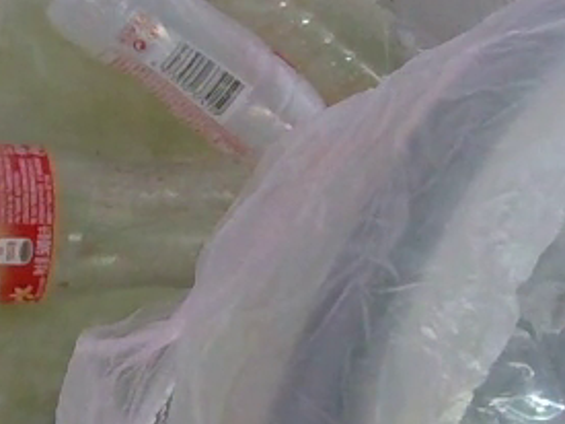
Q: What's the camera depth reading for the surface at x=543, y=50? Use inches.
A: 3.5 inches
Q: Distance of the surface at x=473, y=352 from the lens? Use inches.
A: 3.1 inches
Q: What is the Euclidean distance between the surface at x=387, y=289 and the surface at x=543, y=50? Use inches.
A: 1.3 inches
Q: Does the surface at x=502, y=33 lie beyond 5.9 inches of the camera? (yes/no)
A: No
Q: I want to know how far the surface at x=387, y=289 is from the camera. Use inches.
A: 3.0 inches
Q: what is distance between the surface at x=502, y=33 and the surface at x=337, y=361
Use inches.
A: 1.9 inches
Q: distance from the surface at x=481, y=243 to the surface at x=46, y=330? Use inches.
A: 11.3 inches
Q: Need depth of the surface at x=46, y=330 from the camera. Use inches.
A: 13.3 inches
